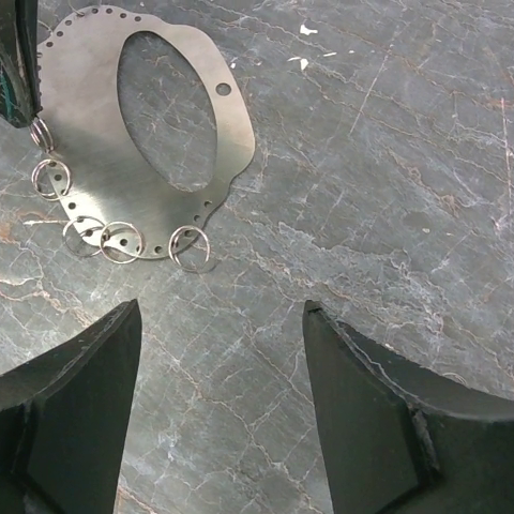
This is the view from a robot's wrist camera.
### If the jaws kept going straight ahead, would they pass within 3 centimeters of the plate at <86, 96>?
No

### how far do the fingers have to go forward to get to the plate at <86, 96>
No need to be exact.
Estimated 17 centimeters.

